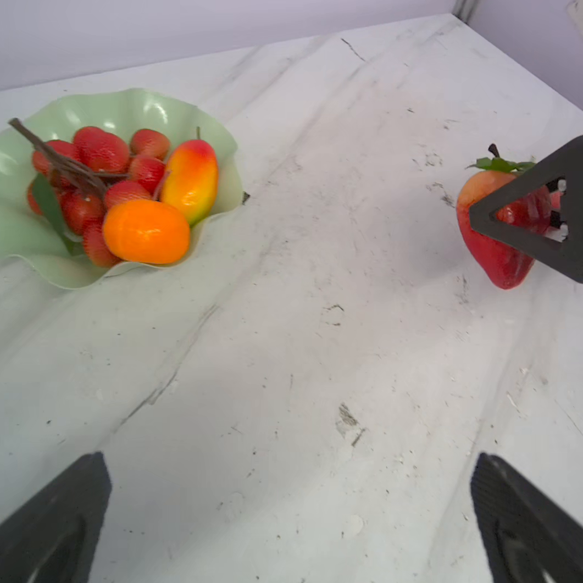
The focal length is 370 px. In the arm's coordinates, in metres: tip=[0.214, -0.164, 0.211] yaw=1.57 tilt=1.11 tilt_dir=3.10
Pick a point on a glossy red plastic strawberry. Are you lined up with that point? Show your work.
Glossy red plastic strawberry: pixel (506, 264)
Where the gripper would land if it went straight down: (264, 534)
Error right in the picture ≈ 0.152 m
Error up in the picture ≈ 0.134 m
Picture right, in the arm's axes = (cos(yaw), sin(yaw)) = (cos(1.57), sin(1.57)) = (0.001, 1.000)
Picture up, in the arm's axes = (-sin(yaw), cos(yaw)) = (-1.000, 0.001)
Move = error right * picture right + error up * picture up = 0.152 * (0.001, 1.000) + 0.134 * (-1.000, 0.001) = (-0.134, 0.152) m
Target = tip + move = (0.214, -0.164) + (-0.134, 0.152) = (0.080, -0.012) m
Length of the move = sqrt((-0.134)^2 + 0.152^2) = 0.203 m
Lined up (within 0.02 m)? 0.203 >= 0.02, so no
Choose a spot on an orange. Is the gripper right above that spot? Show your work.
Orange: pixel (144, 229)
Where the gripper would land if it went straight down: (264, 534)
Error right in the picture ≈ -0.097 m
Error up in the picture ≈ 0.165 m
Picture right, in the arm's axes = (cos(yaw), sin(yaw)) = (cos(1.57), sin(1.57)) = (0.001, 1.000)
Picture up, in the arm's axes = (-sin(yaw), cos(yaw)) = (-1.000, 0.001)
Move = error right * picture right + error up * picture up = -0.097 * (0.001, 1.000) + 0.165 * (-1.000, 0.001) = (-0.165, -0.097) m
Target = tip + move = (0.214, -0.164) + (-0.165, -0.097) = (0.049, -0.261) m
Length of the move = sqrt((-0.165)^2 + (-0.097)^2) = 0.191 m
Lined up (within 0.02 m)? 0.191 >= 0.02, so no
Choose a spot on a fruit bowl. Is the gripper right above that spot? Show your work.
Fruit bowl: pixel (12, 232)
Where the gripper would land if it went straight down: (264, 534)
Error right in the picture ≈ -0.218 m
Error up in the picture ≈ 0.191 m
Picture right, in the arm's axes = (cos(yaw), sin(yaw)) = (cos(1.57), sin(1.57)) = (0.001, 1.000)
Picture up, in the arm's axes = (-sin(yaw), cos(yaw)) = (-1.000, 0.001)
Move = error right * picture right + error up * picture up = -0.218 * (0.001, 1.000) + 0.191 * (-1.000, 0.001) = (-0.191, -0.218) m
Target = tip + move = (0.214, -0.164) + (-0.191, -0.218) = (0.023, -0.382) m
Length of the move = sqrt((-0.191)^2 + (-0.218)^2) = 0.290 m
Lined up (within 0.02 m)? 0.290 >= 0.02, so no
